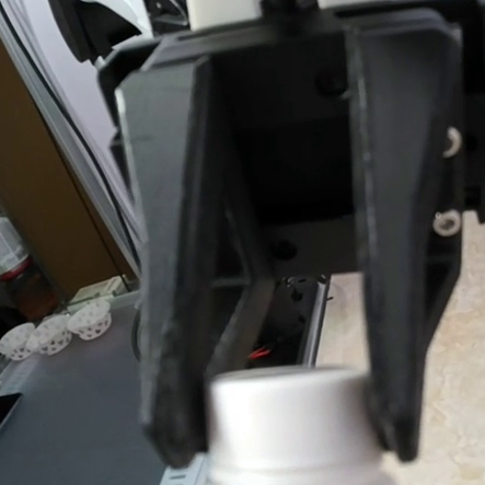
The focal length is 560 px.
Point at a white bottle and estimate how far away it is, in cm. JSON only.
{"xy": [291, 437], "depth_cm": 7.4}
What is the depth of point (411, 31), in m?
0.10
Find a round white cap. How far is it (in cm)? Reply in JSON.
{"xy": [279, 418], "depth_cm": 7.4}
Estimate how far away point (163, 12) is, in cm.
25.2
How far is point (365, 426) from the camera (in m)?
0.08
